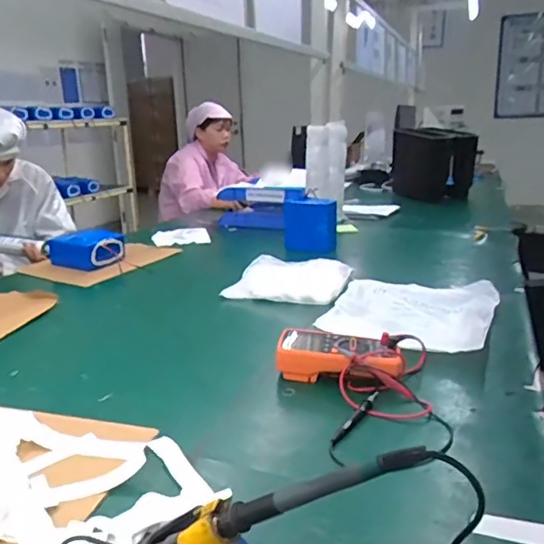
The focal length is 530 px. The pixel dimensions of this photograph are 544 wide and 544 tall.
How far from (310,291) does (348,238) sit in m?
0.542

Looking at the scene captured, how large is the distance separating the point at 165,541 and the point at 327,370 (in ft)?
1.271

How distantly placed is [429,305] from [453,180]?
1249 millimetres

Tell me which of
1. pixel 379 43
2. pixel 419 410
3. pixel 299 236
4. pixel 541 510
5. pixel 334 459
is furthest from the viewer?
pixel 379 43

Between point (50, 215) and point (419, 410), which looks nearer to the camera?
point (419, 410)

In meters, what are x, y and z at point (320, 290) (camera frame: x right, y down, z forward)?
(0.099, 0.038, 1.100)

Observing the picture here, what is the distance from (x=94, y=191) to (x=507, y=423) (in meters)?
2.400

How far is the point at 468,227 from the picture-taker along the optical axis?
161.6 centimetres

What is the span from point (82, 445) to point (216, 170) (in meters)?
1.651

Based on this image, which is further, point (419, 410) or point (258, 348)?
point (258, 348)

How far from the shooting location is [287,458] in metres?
0.628

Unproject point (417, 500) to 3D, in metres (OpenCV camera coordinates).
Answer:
(0.149, 0.233, 0.552)

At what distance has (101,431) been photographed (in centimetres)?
66.7

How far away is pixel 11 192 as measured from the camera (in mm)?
1557

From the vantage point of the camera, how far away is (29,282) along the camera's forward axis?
4.101 ft

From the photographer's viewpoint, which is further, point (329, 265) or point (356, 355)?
point (329, 265)

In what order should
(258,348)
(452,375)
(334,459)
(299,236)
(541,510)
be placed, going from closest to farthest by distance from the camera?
(541,510) → (334,459) → (452,375) → (258,348) → (299,236)

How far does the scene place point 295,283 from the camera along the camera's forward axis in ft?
3.686

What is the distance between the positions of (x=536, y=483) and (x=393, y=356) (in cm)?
25.2

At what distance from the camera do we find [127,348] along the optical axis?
3.772 feet

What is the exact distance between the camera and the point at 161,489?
577mm

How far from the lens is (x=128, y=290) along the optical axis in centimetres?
125.2

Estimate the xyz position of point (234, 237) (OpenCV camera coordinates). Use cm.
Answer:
(-11.5, -10.5, 163.4)
